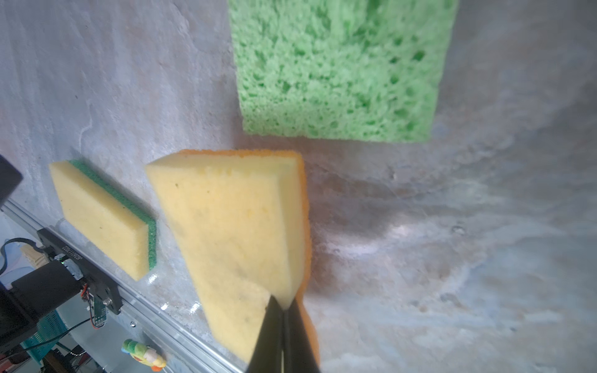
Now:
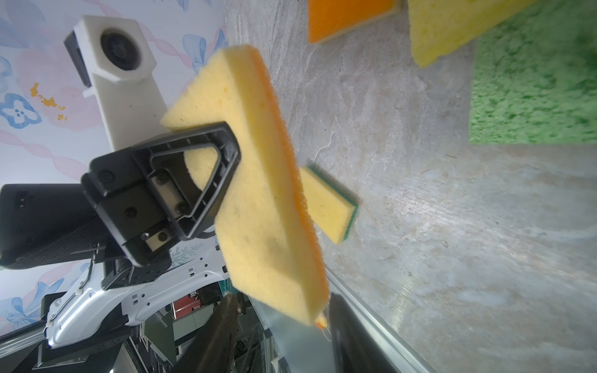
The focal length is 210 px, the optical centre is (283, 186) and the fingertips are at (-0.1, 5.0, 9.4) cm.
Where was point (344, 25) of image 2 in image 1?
out of view
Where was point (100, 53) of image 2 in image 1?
out of view
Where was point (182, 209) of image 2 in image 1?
out of view
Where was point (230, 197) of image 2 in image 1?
out of view
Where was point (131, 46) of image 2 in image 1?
out of view
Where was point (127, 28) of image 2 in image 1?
out of view
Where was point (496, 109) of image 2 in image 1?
[266, 73]
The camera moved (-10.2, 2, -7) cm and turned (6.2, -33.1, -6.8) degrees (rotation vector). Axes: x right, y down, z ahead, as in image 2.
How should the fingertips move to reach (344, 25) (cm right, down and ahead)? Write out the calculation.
Match in image 1: out of view, so can't triangulate
Estimated depth: about 22.7 cm
Right of the camera: about 6.7 cm
Down from the camera: about -16.4 cm
From the fingertips = (right, down, depth) - fingertips = (6.7, -16.4, 22.7) - (-0.1, 5.0, 9.4) = (6.8, -21.4, 13.3) cm
Between the fingers? no
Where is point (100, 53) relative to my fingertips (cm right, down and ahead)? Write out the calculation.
Match in image 1: out of view, so can't triangulate
Estimated depth: about 12.7 cm
Right of the camera: about -11.1 cm
Down from the camera: about -7.6 cm
From the fingertips = (right, down, depth) - fingertips = (-11.1, -7.6, 12.7) - (-0.1, 5.0, 9.4) = (-11.0, -12.6, 3.3) cm
Between the fingers? no
